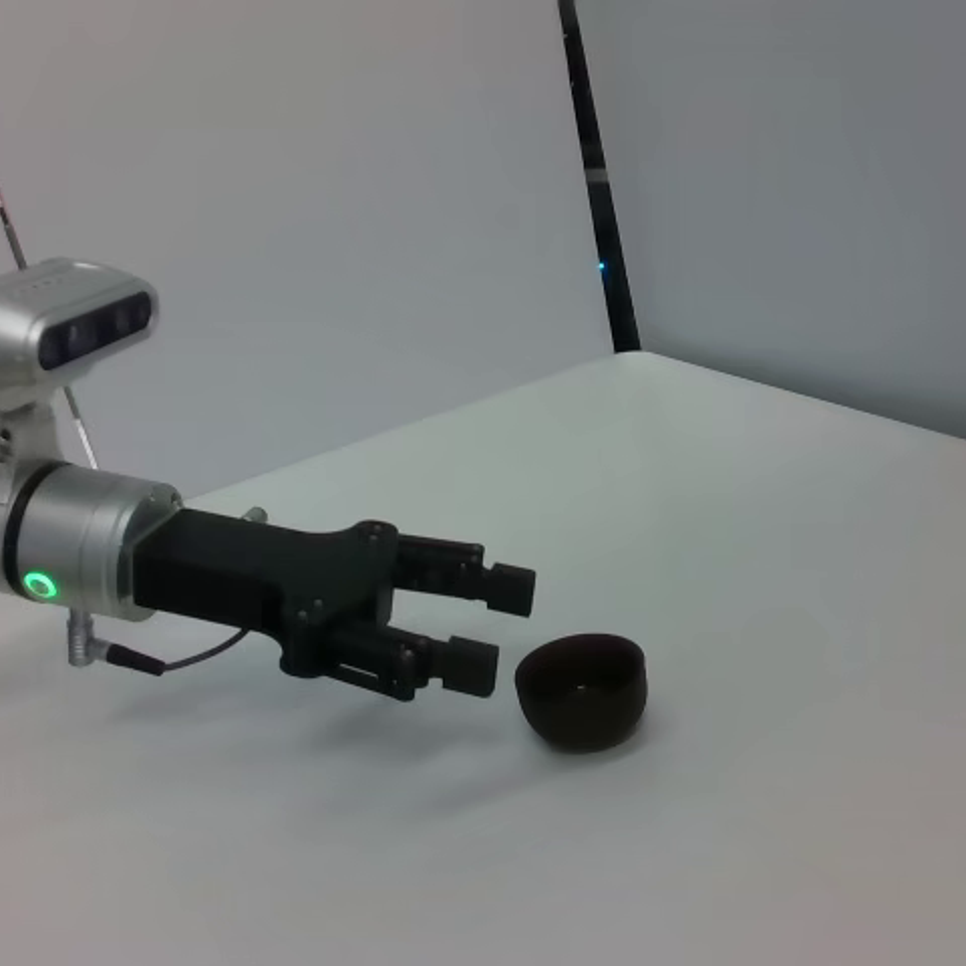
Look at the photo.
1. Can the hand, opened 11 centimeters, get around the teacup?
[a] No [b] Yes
b
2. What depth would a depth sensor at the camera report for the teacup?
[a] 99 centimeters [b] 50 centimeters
b
